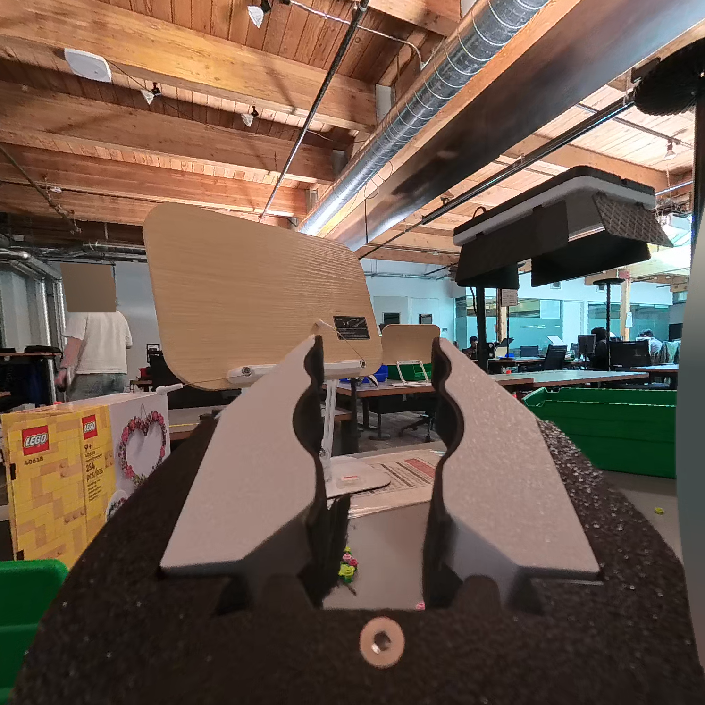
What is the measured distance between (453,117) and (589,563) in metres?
3.82

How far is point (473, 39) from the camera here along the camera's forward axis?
2.19 m

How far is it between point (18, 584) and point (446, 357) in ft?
0.64

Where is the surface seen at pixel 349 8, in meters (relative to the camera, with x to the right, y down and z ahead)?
(-0.003, -2.471, 2.941)

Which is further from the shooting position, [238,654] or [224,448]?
[224,448]

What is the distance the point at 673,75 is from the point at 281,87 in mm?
2974

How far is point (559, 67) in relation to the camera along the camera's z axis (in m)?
2.29

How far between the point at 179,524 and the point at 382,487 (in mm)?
468

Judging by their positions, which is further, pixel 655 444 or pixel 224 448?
pixel 655 444

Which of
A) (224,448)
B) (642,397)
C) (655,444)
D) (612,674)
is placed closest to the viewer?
(612,674)

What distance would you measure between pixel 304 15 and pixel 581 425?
362.7cm

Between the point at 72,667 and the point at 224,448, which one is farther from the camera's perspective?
the point at 224,448

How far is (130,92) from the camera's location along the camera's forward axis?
12.826 ft

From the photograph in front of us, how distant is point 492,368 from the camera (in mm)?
4573

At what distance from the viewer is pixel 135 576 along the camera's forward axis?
2.39 inches

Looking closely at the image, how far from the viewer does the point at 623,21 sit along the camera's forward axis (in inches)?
76.74

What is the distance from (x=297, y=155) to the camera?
4704mm

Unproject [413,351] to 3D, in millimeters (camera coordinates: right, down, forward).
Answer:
(356, 4, 2156)

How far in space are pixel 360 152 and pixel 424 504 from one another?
3737 millimetres

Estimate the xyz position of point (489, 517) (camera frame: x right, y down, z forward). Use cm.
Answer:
(2.5, 3.1, 6.7)

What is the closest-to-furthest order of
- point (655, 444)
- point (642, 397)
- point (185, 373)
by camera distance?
point (185, 373) → point (655, 444) → point (642, 397)

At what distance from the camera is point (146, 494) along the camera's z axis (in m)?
0.07

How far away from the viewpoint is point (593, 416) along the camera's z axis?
529 millimetres
